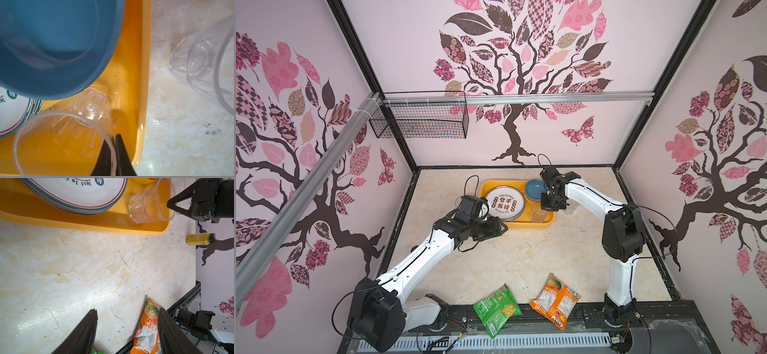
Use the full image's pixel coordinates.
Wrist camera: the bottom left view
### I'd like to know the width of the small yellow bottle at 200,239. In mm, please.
52 millimetres.

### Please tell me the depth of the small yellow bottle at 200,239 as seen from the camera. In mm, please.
474 millimetres.

